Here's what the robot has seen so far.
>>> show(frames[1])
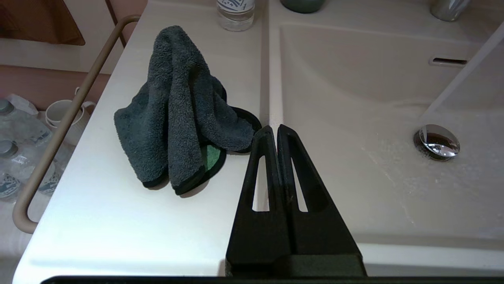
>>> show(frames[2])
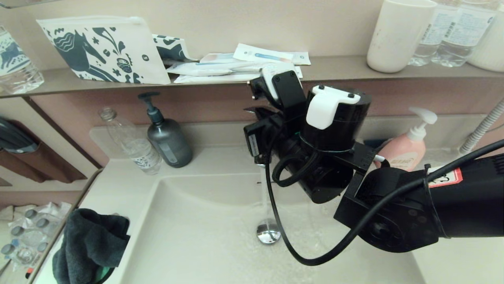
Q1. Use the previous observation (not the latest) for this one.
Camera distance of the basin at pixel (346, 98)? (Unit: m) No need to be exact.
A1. About 0.44 meters

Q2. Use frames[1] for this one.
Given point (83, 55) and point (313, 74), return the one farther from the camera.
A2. Point (83, 55)

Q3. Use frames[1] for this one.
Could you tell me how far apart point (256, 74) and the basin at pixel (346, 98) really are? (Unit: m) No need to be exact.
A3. About 0.16 meters

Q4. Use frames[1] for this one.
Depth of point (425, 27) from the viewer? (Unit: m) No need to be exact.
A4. About 0.40 meters

